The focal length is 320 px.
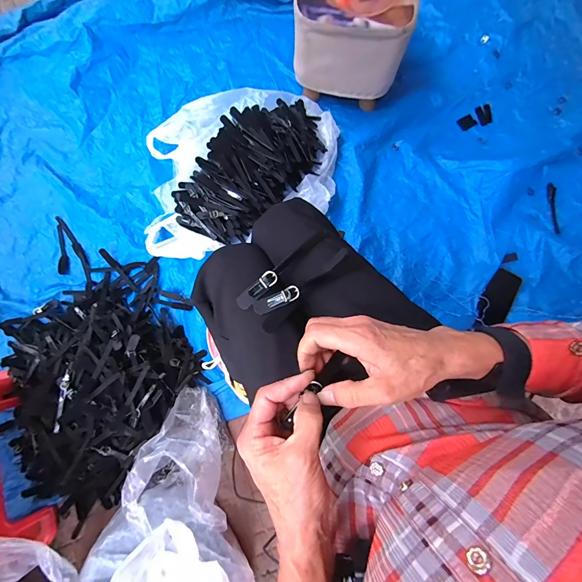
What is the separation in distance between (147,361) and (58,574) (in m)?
0.410

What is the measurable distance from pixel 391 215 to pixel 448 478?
0.726 m

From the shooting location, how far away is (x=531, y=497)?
0.585 feet

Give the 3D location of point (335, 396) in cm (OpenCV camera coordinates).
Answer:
(3.6, 8.5, 25.8)

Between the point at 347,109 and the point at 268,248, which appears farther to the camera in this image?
the point at 347,109

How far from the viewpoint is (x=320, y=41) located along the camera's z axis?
704 millimetres

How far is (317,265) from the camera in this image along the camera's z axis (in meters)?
0.409

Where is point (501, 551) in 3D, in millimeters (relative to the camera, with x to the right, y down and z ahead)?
(113, 140, 171)

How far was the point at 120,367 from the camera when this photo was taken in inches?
27.71

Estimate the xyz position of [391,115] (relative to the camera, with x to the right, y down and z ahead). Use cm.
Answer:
(28.1, -49.3, 90.0)

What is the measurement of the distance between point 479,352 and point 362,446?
0.149m

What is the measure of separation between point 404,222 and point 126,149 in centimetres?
79.6

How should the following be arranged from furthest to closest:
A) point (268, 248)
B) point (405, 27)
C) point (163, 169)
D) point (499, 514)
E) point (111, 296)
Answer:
point (163, 169) > point (111, 296) > point (405, 27) > point (268, 248) > point (499, 514)

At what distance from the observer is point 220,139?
29.13 inches

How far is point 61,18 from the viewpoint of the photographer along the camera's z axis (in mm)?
921

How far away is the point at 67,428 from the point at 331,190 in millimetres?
804

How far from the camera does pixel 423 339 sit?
10.12 inches

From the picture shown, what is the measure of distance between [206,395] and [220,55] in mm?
975

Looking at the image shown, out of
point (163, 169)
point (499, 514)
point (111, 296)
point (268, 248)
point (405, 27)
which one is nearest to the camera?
point (499, 514)

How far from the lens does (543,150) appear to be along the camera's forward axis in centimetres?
86.1

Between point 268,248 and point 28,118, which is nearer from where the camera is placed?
point 268,248

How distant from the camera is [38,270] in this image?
85.7cm

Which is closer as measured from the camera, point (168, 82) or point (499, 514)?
point (499, 514)
